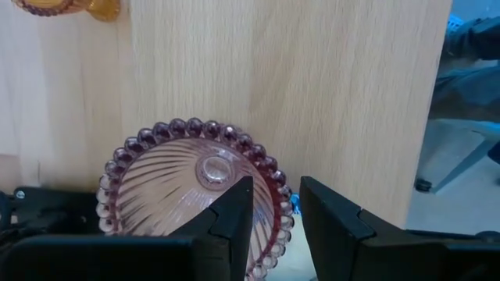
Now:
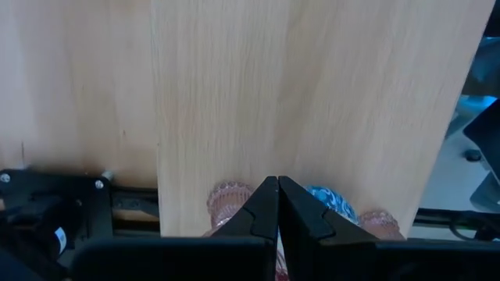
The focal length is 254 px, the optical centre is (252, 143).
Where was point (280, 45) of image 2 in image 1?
[247, 58]
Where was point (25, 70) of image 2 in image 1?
[46, 97]
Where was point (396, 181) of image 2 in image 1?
[377, 189]
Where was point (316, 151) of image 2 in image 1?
[289, 158]
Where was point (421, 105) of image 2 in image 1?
[392, 110]
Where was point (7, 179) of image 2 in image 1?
[22, 196]
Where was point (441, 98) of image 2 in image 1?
[412, 103]
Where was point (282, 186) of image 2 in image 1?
on the gripper
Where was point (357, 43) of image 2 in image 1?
[320, 53]
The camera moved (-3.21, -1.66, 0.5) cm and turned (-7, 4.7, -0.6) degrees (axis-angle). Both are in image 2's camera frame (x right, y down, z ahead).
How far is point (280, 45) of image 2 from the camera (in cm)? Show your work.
In image 1: (247, 58)
Lens distortion: small
Without the rotation = (247, 58) rotated by (7, -4.7, 0.6) degrees = (226, 21)
Shift in x = 226 - 280 = -54 px
Pixels from centre = 226 - 252 = -26 px
Depth = (focal length * move right - pixels from centre * move ahead) / shift = (254 * (-3.21) - (-26) * 0.5) / (-54) = (-815.34 - (-13)) / (-54) = -802.34 / (-54) = 14.9 cm
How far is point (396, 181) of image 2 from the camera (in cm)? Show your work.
In image 1: (377, 189)
Lens distortion: small
Without the rotation = (377, 189) rotated by (7, -4.7, 0.6) degrees = (350, 158)
Shift in x = 350 - 396 = -46 px
Pixels from centre = 350 - 252 = 98 px
Depth = (focal length * move right - pixels from centre * move ahead) / shift = (254 * (-3.21) - 98 * 0.5) / (-46) = (-815.34 - 49) / (-46) = -864.34 / (-46) = 18.8 cm
